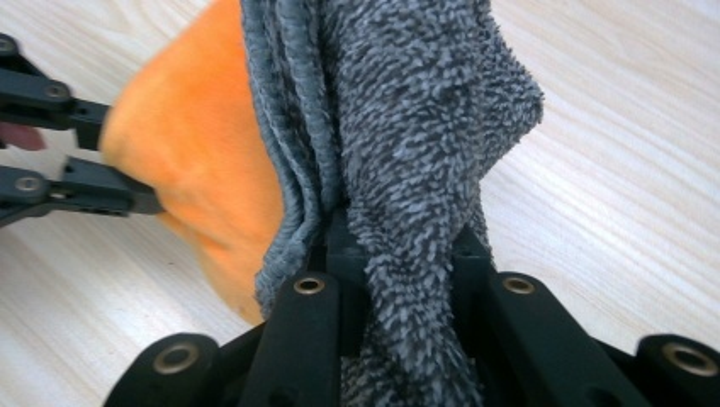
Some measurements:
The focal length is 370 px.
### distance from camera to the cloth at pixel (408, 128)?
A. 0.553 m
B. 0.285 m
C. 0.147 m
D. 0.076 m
D

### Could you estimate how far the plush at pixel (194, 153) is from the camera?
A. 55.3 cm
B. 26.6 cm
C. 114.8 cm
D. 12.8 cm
D

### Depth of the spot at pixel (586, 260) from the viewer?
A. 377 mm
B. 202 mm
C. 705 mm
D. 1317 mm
B

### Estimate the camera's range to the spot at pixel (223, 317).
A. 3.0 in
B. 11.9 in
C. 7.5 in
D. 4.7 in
C

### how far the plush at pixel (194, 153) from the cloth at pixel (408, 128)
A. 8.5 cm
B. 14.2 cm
A

